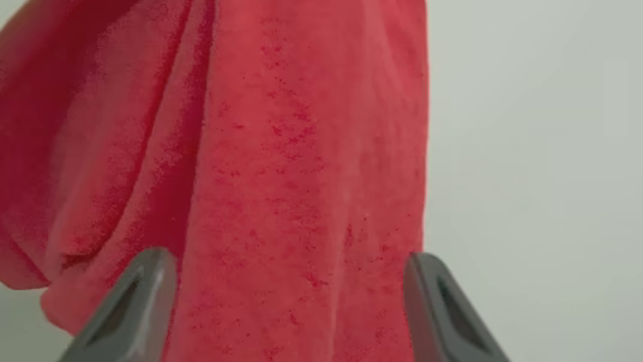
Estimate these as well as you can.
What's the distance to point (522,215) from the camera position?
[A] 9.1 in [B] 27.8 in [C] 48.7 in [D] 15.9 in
[B] 27.8 in

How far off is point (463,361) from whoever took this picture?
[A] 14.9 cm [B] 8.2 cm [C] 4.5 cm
[B] 8.2 cm

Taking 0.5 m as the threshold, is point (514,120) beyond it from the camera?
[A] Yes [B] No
[A] Yes

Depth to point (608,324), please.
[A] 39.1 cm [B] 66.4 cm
[B] 66.4 cm

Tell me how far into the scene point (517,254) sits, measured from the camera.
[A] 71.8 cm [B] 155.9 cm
[A] 71.8 cm

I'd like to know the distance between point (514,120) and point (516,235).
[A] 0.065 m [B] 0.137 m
[B] 0.137 m

